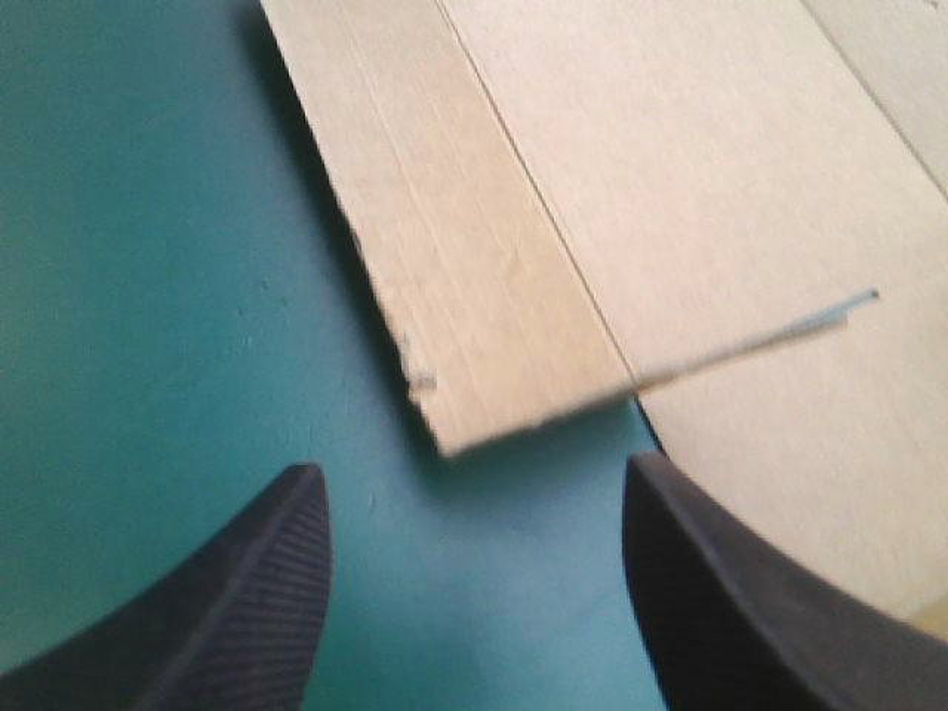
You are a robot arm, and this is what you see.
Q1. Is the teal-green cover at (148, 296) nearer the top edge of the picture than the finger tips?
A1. Yes.

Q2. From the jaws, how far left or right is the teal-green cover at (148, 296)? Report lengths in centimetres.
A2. 12.0 cm left to line up with the teal-green cover at (148, 296).

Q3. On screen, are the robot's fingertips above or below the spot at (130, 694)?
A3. In the picture, the robot's fingertips are above the spot at (130, 694).

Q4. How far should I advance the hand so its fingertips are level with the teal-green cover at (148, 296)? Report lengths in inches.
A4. Looks like 6.3 in.

